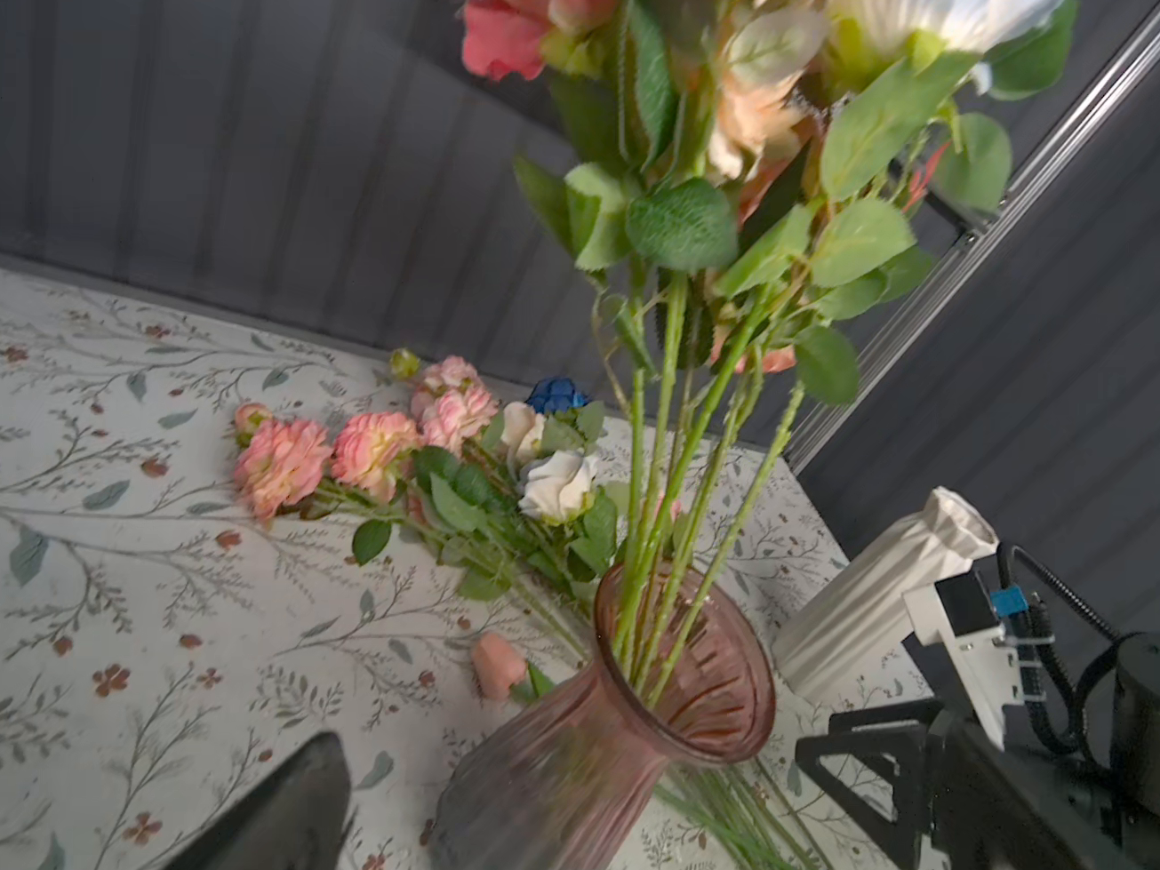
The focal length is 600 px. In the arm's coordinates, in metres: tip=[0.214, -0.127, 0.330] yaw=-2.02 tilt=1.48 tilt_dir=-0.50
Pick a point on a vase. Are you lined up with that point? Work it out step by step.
Vase: at (603, 773)
Going straight down, the gripper lands: below the picture
Offset right in the picture ≈ 0.077 m
Offset up in the picture ≈ 0.100 m
Picture right, in the arm's axes = (cos(yaw), sin(yaw)) = (cos(-2.02), sin(-2.02)) = (-0.434, -0.901)
Picture up, in the arm's axes = (-sin(yaw), cos(yaw)) = (0.901, -0.434)
Move = offset right × picture right + offset up × picture up = 0.077 × (-0.434, -0.901) + 0.100 × (0.901, -0.434) = (0.057, -0.113) m
New position = tip + move = (0.214, -0.127) + (0.057, -0.113) = (0.271, -0.240) m
Distance to move = √(0.057² + (-0.113)²) = 0.127 m
Lined up (within 0.02 m)? 0.127 ≥ 0.02, so no
